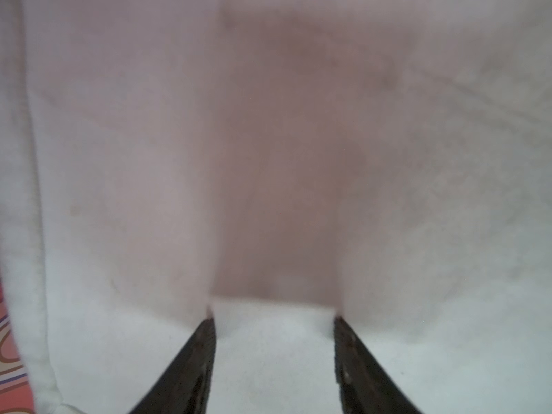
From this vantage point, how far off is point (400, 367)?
0.104 metres.
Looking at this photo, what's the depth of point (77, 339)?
0.109 metres.
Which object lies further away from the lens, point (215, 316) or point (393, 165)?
Point (215, 316).
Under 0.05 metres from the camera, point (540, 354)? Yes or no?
No.
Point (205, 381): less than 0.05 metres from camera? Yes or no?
No.
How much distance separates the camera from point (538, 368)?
0.091 metres.
